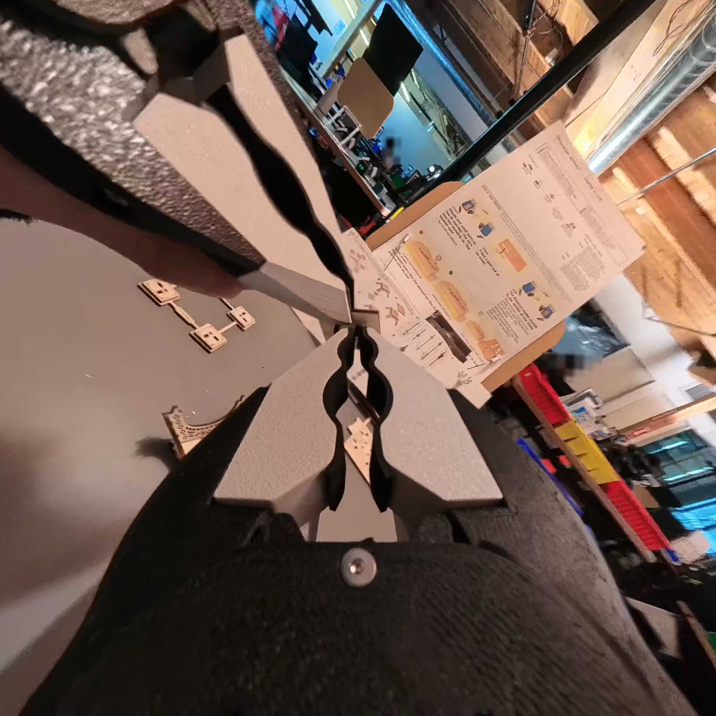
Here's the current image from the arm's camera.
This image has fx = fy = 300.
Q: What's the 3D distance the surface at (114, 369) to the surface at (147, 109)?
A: 20.7 cm
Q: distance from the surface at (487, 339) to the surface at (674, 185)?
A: 578.6 cm
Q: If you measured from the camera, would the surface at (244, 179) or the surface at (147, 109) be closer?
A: the surface at (147, 109)
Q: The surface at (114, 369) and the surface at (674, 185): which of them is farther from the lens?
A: the surface at (674, 185)
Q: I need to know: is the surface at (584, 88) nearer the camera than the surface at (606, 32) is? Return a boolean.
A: false
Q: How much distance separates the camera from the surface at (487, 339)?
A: 51.8 cm
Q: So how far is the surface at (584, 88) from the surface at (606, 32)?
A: 376.5 cm
